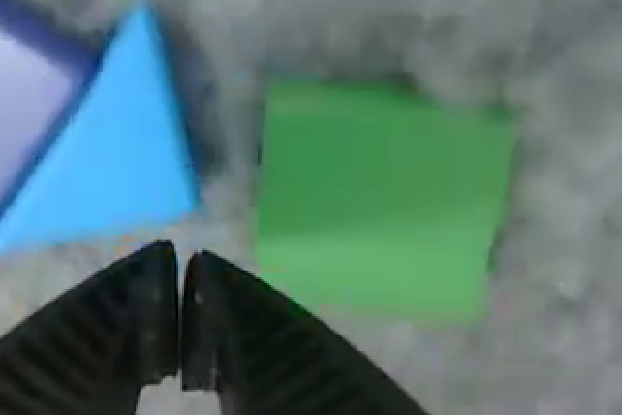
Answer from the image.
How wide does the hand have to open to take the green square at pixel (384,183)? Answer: 3.7 cm
